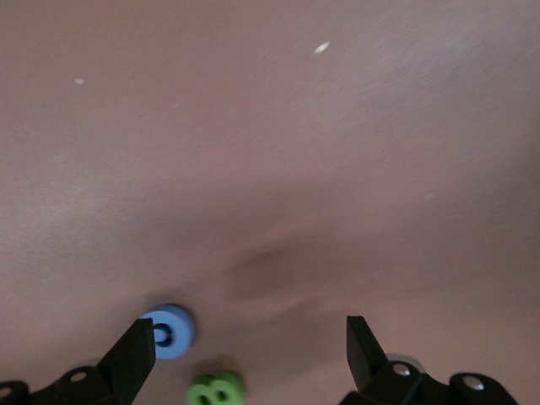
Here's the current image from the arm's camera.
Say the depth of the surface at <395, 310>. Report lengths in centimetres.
About 18.9 centimetres.
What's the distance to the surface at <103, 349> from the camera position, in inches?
Looks like 8.1 inches.
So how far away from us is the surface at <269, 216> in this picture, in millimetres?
The surface at <269, 216> sits about 185 millimetres away.
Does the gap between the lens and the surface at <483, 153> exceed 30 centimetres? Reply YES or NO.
NO
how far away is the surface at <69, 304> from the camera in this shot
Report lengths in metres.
0.202 metres, roughly.
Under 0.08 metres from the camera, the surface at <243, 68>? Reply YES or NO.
NO
